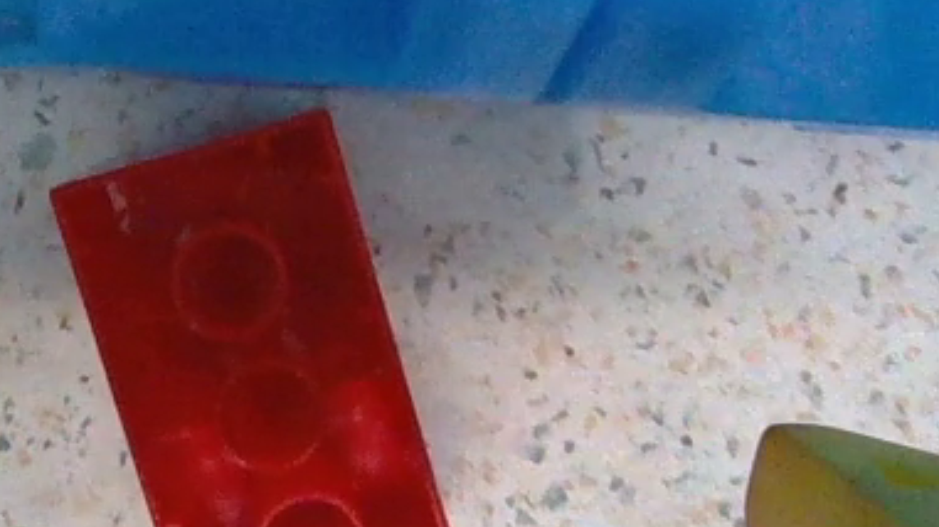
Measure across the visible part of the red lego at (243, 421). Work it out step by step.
Physical size ≈ 3.2 cm
Endpoints: (131, 457), (401, 371)
Apparent size = √((401 − 131)² + (457 − 371)²) = 283 px
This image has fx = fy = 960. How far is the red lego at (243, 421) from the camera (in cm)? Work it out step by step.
Distance = focal length × physical size ÷ apparent size = 960 × 3.2 ÷ 283 = 10.9 cm
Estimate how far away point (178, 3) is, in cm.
7.2
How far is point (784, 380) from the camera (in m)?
0.138
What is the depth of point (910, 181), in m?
0.139
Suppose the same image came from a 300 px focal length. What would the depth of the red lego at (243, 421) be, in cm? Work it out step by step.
Distance = focal length × physical size ÷ apparent size = 300 × 3.2 ÷ 283 = 3.4 cm
